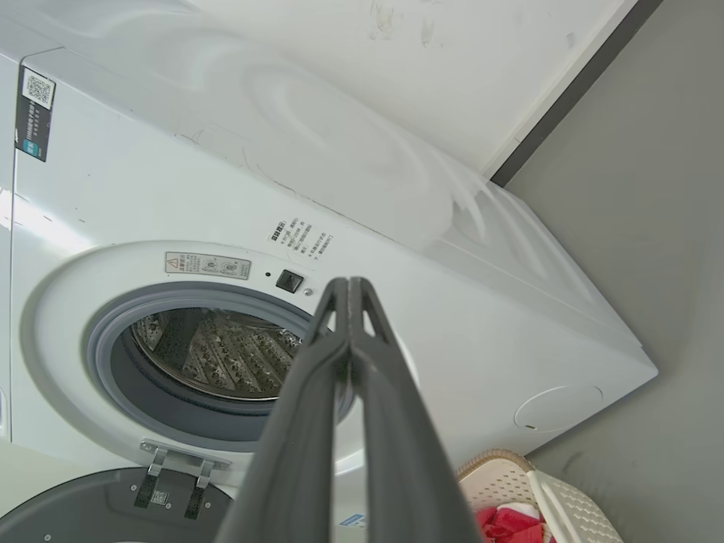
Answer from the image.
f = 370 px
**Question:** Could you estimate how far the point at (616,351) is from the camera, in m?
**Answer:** I'd estimate 0.450m.

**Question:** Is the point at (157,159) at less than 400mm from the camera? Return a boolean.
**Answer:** true

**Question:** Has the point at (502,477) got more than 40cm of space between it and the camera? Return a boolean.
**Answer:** true

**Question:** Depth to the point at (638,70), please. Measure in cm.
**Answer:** Its depth is about 72.4cm.

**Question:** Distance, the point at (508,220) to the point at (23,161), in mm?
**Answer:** Best guess: 643mm.

